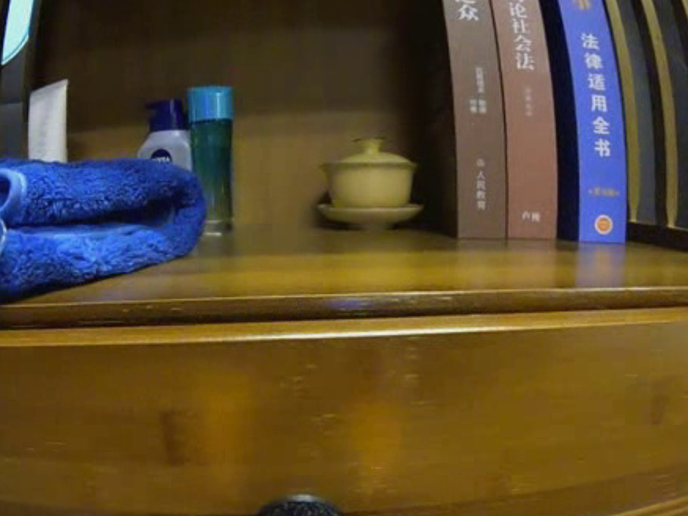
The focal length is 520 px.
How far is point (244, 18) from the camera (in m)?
0.418
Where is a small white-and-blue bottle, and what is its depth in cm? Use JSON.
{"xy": [166, 134], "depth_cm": 40.9}
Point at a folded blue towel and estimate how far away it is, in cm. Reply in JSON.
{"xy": [0, 224], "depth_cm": 14.0}
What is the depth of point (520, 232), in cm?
32.6
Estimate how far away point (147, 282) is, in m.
0.186
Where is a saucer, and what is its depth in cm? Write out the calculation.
Position in the image: (370, 221)
Edge pixels: (325, 216), (411, 216)
Span in pixels = 411 − 325 = 86 px
True span ≈ 6.9 cm
Depth = focal length × true span / span in pixels = 520 × 6.9 / 86 = 41.7 cm
